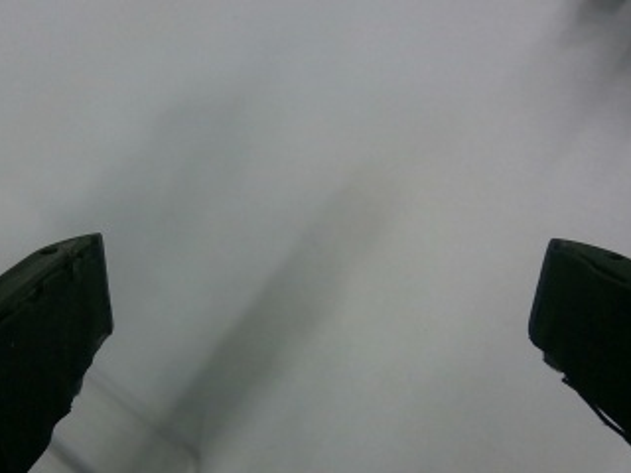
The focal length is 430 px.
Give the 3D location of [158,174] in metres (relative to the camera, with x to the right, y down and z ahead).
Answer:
(-0.078, -0.031, 0.207)

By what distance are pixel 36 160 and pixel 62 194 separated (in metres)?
0.022

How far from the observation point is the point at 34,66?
8.26 inches

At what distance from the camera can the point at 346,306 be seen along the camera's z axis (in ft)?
0.678

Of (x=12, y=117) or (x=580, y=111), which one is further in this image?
(x=580, y=111)

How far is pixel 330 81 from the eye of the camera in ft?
0.760

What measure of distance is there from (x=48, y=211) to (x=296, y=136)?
128 mm

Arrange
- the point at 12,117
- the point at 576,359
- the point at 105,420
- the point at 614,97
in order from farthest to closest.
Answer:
the point at 614,97 > the point at 12,117 > the point at 105,420 > the point at 576,359

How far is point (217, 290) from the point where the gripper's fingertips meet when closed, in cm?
9.9

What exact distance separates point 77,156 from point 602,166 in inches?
10.85

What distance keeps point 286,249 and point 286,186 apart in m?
0.032

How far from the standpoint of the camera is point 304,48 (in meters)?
0.234

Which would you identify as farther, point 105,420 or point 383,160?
point 383,160

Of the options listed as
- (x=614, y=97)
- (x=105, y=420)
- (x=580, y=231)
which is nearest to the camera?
(x=105, y=420)

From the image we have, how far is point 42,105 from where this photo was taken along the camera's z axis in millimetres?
206

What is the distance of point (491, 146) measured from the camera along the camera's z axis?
237mm

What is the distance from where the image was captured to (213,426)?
0.186m

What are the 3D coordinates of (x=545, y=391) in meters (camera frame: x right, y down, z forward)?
(0.109, 0.074, 0.212)

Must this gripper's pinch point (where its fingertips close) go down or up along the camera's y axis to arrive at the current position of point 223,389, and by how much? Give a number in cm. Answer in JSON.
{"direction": "down", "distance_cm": 6.2}

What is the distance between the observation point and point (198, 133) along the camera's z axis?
0.705ft

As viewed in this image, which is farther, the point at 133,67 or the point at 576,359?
the point at 133,67

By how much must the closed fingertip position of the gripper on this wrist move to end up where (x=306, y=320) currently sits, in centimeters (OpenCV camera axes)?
(-0.5, 3.2, 8.9)

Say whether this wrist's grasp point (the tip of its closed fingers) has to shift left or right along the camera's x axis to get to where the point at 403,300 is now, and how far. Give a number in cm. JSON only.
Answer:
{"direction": "right", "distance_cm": 4.2}

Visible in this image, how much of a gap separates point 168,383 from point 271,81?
0.160 metres

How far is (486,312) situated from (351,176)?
94 mm

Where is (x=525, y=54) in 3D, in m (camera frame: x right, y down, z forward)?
(0.119, -0.104, 0.253)

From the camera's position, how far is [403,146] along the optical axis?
229 millimetres
